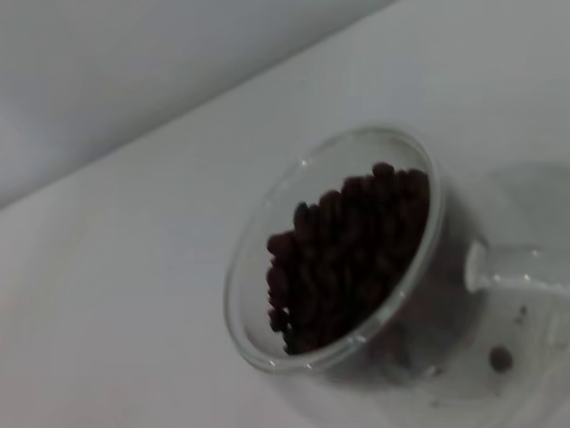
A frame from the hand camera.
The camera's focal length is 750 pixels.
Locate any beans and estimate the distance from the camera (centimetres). (345, 254), 26 centimetres
